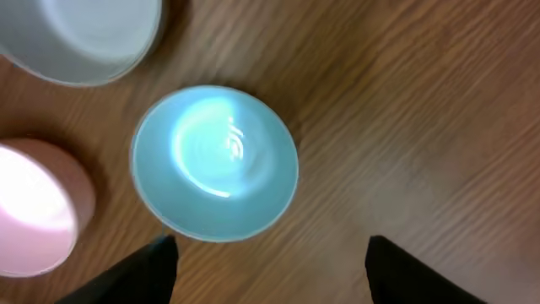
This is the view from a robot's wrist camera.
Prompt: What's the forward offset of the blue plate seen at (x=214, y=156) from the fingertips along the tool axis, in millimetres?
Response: 151

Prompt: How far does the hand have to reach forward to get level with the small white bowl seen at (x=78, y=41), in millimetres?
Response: 165

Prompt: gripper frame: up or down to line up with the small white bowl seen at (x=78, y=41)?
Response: up

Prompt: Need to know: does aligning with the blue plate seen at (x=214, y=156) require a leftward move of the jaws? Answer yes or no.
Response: Yes.

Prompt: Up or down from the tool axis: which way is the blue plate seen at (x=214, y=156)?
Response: down

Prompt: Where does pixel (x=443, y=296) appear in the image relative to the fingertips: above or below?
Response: Below.

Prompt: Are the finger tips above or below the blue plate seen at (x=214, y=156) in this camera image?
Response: Below.

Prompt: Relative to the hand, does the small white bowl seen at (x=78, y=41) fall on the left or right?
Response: left

